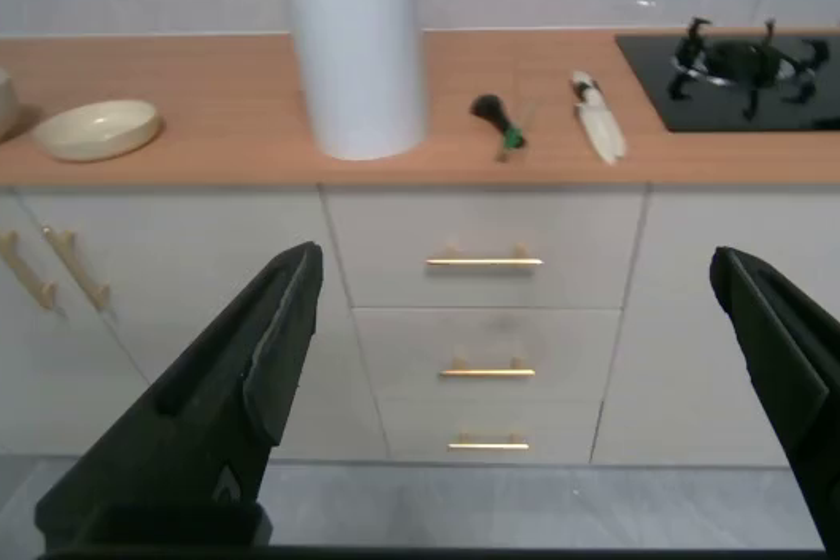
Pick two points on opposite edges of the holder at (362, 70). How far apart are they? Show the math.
True size ≈ 12.9 cm
Endpoints: (302, 77), (423, 64)
Apparent size = sqrt((423 - 302)^2 + (77 - 64)^2) = 122 px
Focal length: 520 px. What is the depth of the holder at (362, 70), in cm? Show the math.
Distance from the camera = focal length * true size / apparent size = 520 * 12.9 / 122 = 55.0 cm
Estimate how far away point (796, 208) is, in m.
0.597
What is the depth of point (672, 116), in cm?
64.8
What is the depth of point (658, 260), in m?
0.655
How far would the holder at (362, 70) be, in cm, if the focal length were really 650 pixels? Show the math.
Distance from the camera = focal length * true size / apparent size = 650 * 12.9 / 122 = 68.7 cm
